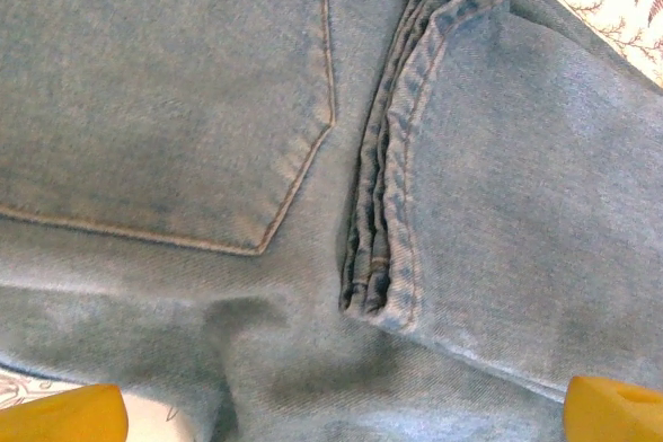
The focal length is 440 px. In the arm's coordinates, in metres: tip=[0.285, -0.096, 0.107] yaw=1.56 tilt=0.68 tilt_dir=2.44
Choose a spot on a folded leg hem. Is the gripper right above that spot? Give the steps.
Folded leg hem: pixel (392, 197)
Where the gripper would land: (265, 357)
Offset right in the picture ≈ 0.054 m
Offset up in the picture ≈ 0.056 m
Picture right, in the arm's axes = (cos(yaw), sin(yaw)) = (cos(1.56), sin(1.56)) = (0.011, 1.000)
Picture up, in the arm's axes = (-sin(yaw), cos(yaw)) = (-1.000, 0.011)
Move = offset right · picture right + offset up · picture up = 0.054 · (0.011, 1.000) + 0.056 · (-1.000, 0.011) = (-0.055, 0.055) m
Target = tip + move = (0.285, -0.096) + (-0.055, 0.055) = (0.230, -0.041) m
Distance to move = √((-0.055)² + 0.055²) = 0.078 m
Lined up (within 0.02 m)? 0.078 ≥ 0.02, so no
